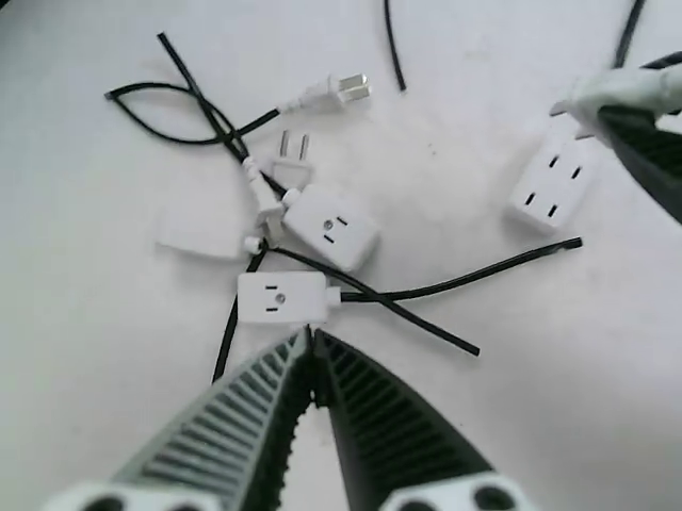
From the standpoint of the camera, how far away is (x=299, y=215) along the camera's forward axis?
23.6 cm

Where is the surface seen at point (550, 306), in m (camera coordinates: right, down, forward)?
(0.109, 0.028, 0.242)

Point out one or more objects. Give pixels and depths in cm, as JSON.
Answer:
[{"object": "short plug", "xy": [291, 163], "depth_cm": 25.7}, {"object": "corded plug", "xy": [331, 93], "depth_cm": 25.7}, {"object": "four-slot socket", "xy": [550, 190], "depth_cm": 24.1}, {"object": "white table", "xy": [86, 363], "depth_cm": 28.2}]

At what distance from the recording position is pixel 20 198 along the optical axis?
288 mm

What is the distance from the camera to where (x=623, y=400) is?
238 millimetres

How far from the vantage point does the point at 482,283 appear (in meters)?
0.246

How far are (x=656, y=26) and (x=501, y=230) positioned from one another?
0.402 feet

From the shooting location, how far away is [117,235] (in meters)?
0.278

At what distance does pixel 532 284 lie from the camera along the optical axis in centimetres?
24.3

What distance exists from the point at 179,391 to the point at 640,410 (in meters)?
0.239

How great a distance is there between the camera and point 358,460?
0.092 m

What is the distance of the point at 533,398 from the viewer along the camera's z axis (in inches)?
9.55

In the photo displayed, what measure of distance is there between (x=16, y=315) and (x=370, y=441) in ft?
0.904

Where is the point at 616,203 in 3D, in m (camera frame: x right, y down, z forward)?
(0.139, -0.023, 0.237)

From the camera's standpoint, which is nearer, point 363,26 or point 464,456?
point 464,456

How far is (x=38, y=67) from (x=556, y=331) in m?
0.322

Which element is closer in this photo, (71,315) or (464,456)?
(464,456)
